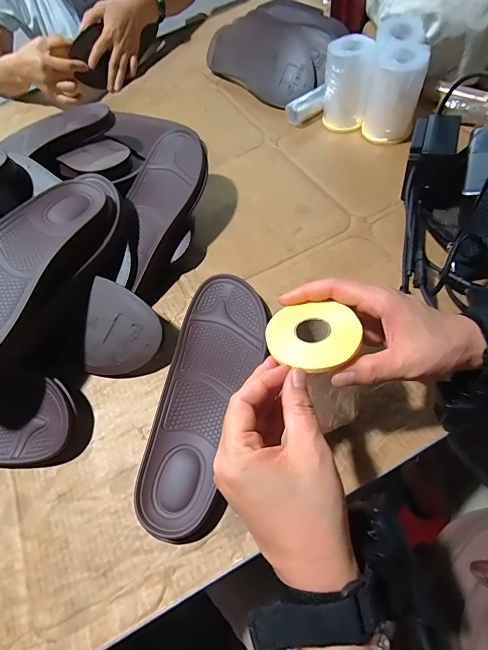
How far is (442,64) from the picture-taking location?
1.742 ft

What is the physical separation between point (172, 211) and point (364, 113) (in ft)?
1.062

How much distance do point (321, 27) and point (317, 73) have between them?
0.210 feet

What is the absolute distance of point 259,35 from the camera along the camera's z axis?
64.5 cm

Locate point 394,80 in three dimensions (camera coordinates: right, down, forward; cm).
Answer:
(19.2, -31.2, 45.3)

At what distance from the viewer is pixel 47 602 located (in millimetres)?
302

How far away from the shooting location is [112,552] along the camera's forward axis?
314mm

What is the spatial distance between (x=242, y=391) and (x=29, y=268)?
10.67 inches

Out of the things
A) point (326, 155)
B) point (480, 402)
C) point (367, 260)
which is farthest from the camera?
point (326, 155)

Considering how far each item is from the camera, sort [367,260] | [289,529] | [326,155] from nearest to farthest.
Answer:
[289,529], [367,260], [326,155]

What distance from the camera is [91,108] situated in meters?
0.550

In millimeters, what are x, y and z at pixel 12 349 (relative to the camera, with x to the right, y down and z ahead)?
(-241, 26, 371)

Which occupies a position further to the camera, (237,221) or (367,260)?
(237,221)

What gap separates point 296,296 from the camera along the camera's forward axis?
0.959 ft

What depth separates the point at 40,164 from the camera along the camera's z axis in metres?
0.471

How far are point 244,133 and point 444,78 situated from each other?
1.046ft

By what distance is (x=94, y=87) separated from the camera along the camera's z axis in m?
0.741

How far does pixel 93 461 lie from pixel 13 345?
0.146 m

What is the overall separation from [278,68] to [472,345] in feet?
1.920

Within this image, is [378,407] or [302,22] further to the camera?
[302,22]

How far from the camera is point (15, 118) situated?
0.775 meters

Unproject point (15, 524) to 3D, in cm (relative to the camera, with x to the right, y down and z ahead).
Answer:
(-21.6, 18.9, 33.7)

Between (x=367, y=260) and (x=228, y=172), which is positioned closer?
(x=367, y=260)
